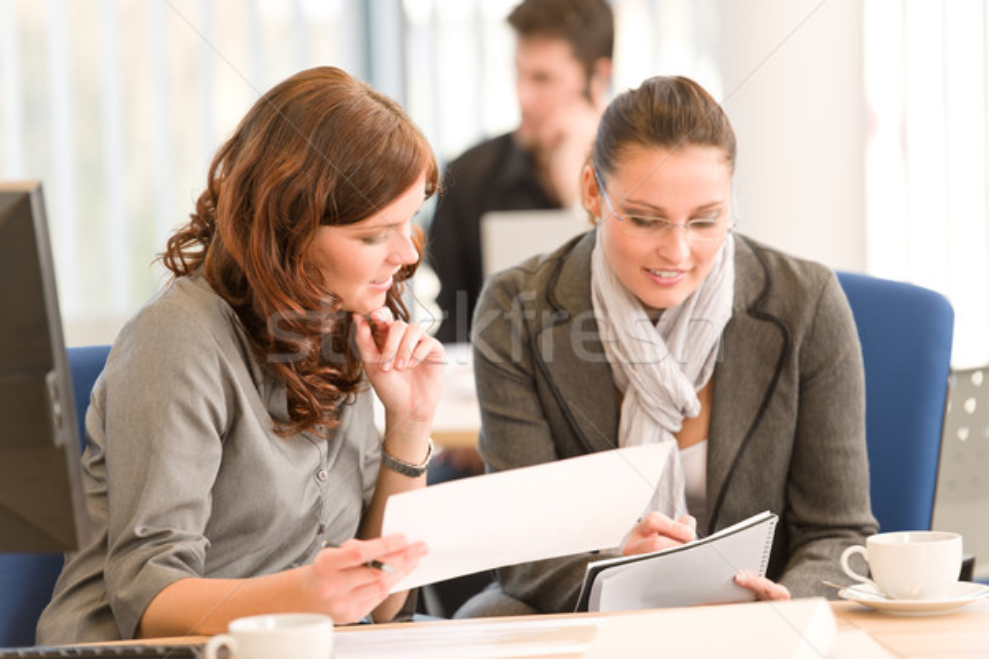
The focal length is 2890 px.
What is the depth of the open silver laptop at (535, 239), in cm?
501.0
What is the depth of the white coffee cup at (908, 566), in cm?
287.4
